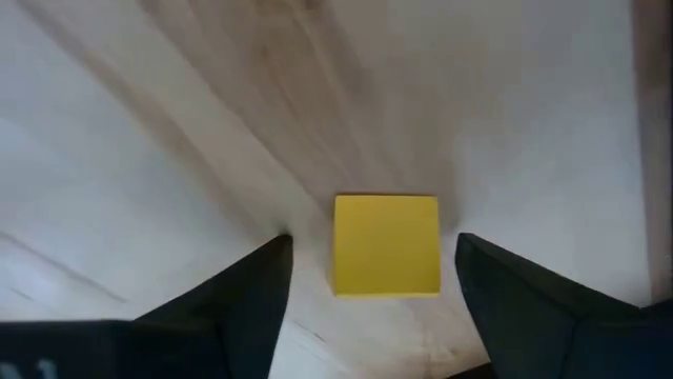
- With depth held fixed, what translation aligns the gripper with the yellow cube (mm)? Roughly is fine. Format: JSON Positive means right and up.
- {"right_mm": 3, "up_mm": 7}
- Can you tell how far the yellow cube is from the camera (mm)? Roughly is fine. Format: JSON
- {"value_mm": 98}
